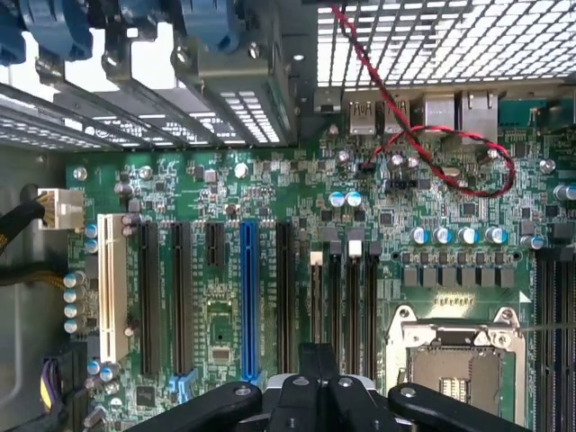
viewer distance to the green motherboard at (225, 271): 21.2 cm
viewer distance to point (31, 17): 8.7 cm
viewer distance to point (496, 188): 19.7 cm
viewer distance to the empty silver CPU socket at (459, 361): 19.9 cm
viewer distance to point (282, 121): 15.2 cm
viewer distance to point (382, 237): 20.3 cm
